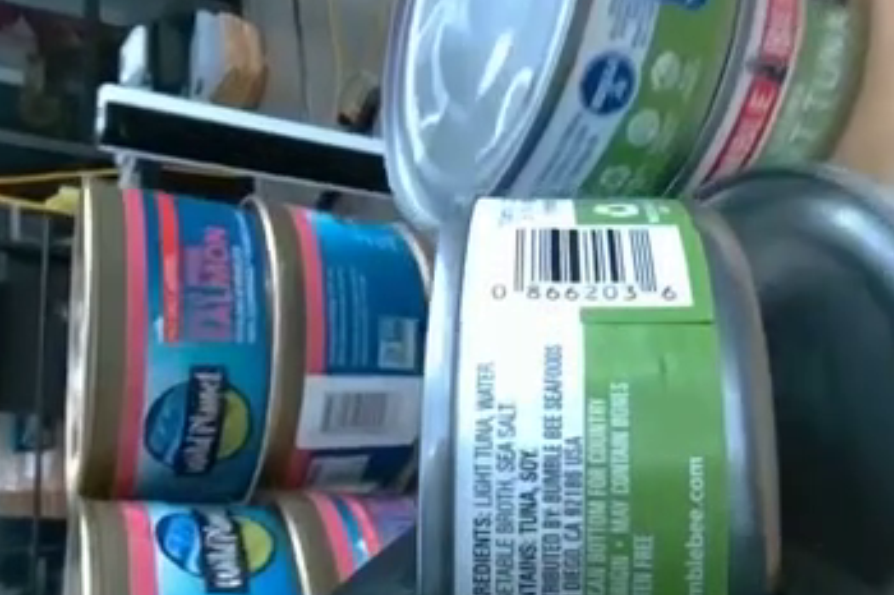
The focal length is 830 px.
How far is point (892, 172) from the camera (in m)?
0.16
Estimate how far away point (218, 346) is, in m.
0.19
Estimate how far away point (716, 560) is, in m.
0.08
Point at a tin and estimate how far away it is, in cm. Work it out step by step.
Location: (601, 496)
Endpoints: (420, 515), (775, 515)
Size in pixels = 775 - 420 = 355 px
Physical size: about 3.3 cm
Distance = focal length * physical size / size in pixels = 830 * 3.3 / 355 = 7.7 cm
